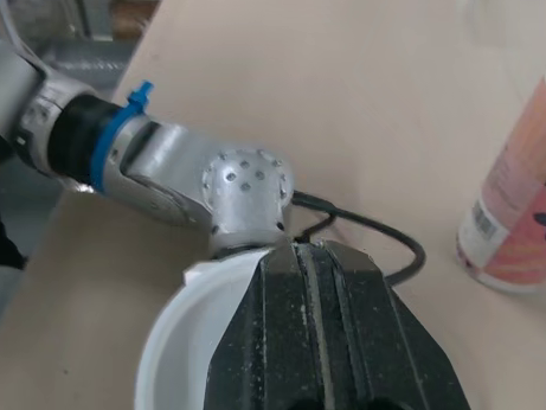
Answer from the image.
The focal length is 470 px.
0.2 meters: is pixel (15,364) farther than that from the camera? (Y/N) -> Y.
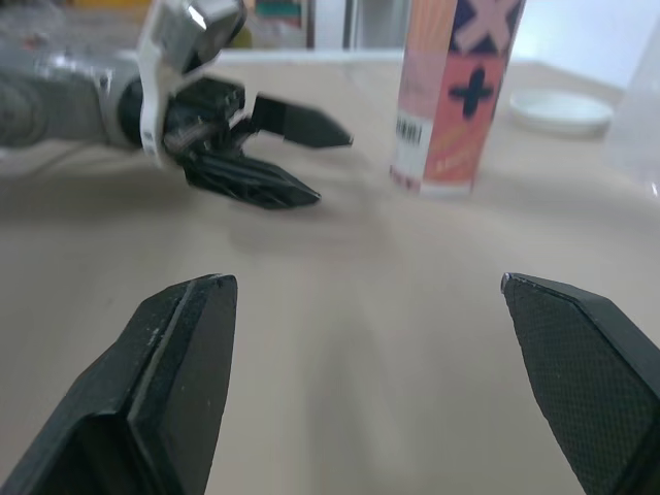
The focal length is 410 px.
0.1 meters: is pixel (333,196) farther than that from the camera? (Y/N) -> Y.
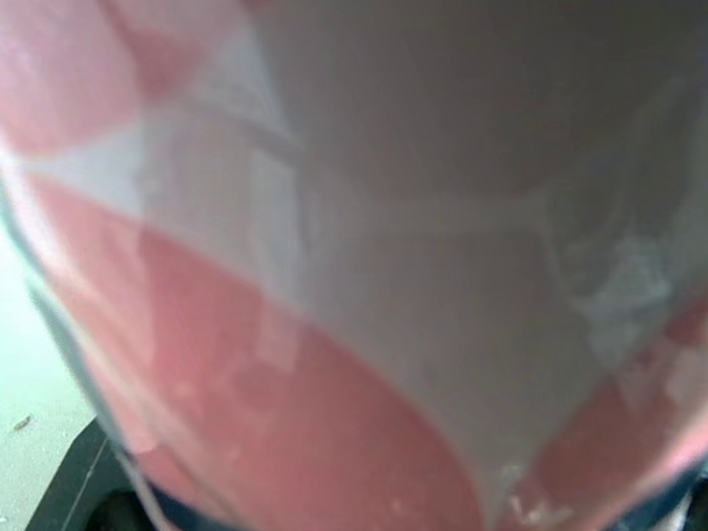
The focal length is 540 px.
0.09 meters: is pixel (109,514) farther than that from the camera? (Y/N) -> N.
